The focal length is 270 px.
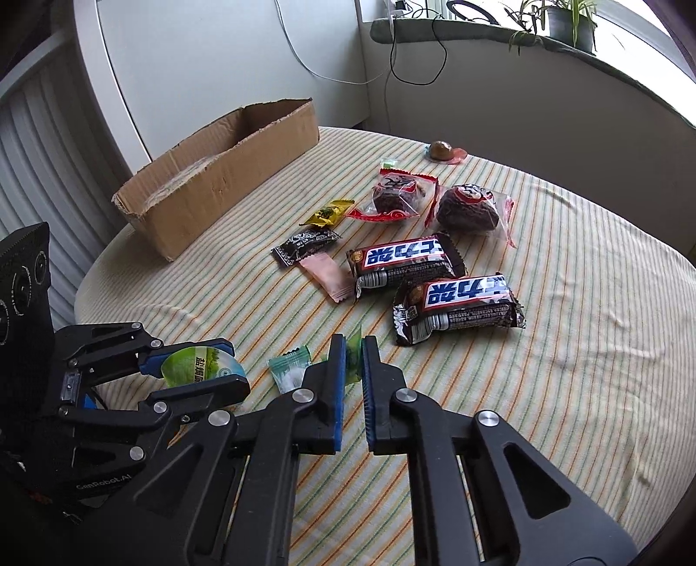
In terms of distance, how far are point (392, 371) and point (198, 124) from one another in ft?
1.58

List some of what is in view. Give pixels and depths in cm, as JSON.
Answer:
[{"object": "pink wrapper", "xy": [460, 154], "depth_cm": 26.5}, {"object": "round bench", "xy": [565, 304], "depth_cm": 14.3}]

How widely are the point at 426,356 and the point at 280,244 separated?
0.14m

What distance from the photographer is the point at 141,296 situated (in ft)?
0.65

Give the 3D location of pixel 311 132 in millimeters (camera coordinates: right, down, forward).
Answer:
(-50, -186, 312)

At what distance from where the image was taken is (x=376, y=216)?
19.3 centimetres

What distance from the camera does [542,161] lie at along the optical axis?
49.0cm

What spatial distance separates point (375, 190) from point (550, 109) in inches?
22.28

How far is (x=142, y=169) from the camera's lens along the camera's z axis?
26.7cm

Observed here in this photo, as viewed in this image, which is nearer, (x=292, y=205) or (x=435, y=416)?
(x=435, y=416)

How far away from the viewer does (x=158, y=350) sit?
120 millimetres

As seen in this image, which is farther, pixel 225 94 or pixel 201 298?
pixel 225 94

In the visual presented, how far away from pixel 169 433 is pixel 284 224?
0.623 ft

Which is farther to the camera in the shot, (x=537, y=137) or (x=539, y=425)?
(x=537, y=137)

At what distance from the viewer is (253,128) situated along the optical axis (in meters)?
0.38

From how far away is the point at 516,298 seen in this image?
0.511 feet

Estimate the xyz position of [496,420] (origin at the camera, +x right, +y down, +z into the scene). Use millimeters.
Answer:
(43, 43, 62)

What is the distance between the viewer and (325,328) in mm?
160
